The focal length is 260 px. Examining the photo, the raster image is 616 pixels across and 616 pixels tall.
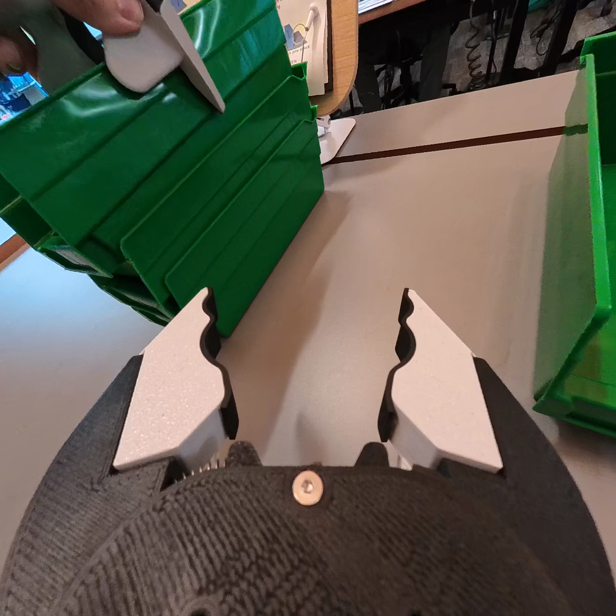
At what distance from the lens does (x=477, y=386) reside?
7.5cm

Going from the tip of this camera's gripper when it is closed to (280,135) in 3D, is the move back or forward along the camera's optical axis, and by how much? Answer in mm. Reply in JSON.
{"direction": "forward", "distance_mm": 118}

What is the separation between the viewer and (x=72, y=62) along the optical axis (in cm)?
18.8

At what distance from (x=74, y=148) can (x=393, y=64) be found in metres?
1.736

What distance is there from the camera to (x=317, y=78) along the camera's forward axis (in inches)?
12.48

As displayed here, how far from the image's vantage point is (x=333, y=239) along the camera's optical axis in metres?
0.317

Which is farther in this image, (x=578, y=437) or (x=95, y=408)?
(x=578, y=437)

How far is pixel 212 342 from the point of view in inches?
4.01

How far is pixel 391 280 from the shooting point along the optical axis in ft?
0.839

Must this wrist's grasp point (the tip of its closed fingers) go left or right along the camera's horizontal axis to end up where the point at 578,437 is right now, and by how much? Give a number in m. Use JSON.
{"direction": "right", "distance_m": 0.158}

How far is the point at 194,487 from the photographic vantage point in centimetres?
4.9

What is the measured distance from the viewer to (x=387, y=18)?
1167mm

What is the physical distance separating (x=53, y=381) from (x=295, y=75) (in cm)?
46.1

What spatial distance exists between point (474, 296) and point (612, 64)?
0.718ft

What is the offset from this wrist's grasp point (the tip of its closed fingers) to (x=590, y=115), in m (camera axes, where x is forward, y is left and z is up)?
(0.003, -0.170, 0.102)

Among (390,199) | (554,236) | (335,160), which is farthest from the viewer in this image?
(335,160)

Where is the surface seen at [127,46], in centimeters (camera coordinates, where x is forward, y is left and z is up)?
(15.4, 10.8, 15.7)

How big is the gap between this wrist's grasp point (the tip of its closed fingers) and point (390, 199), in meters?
0.241

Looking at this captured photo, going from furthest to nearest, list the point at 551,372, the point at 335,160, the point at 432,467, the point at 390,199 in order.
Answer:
the point at 335,160
the point at 390,199
the point at 551,372
the point at 432,467

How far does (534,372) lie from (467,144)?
0.323 meters

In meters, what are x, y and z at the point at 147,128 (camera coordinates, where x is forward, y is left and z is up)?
(0.168, 0.105, 0.117)

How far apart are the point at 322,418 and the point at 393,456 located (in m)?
0.133

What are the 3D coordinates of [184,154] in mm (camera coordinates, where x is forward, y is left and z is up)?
(191, 91, 114)

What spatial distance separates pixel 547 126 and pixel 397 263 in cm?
27.8

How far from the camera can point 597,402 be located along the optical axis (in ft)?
0.387

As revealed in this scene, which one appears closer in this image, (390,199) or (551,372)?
(551,372)
